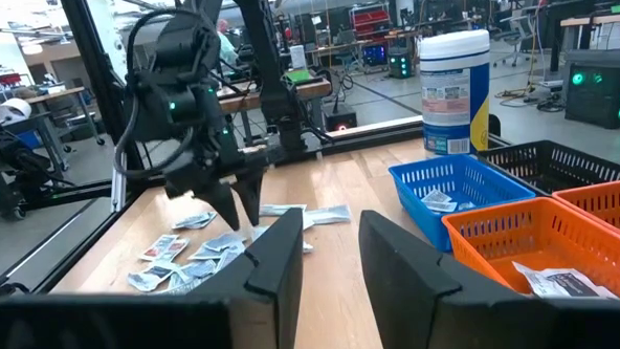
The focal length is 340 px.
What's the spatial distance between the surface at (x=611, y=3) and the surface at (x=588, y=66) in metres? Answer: Around 0.67 metres, point to point.
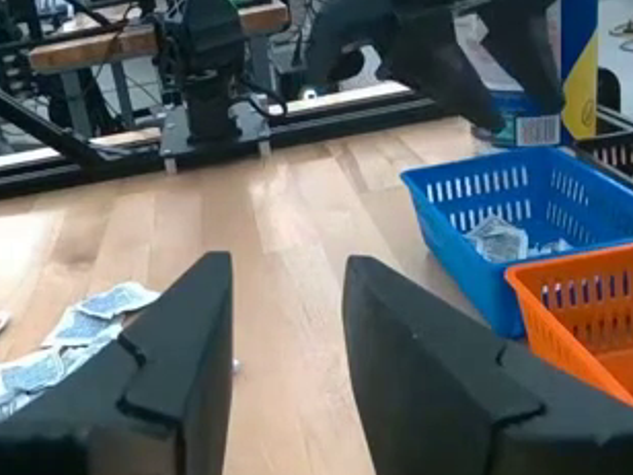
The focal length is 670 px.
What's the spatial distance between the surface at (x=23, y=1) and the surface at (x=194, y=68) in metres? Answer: Around 1.12 metres, point to point.
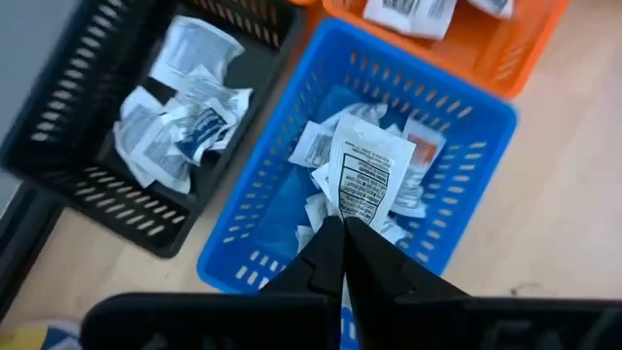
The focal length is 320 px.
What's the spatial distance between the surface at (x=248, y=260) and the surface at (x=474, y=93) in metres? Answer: Around 0.15 metres, point to point.
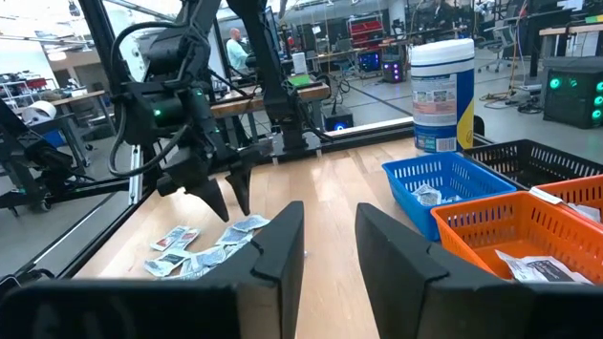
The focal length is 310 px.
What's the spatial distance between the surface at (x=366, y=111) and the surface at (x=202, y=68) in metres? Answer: Around 3.03 metres, point to point.
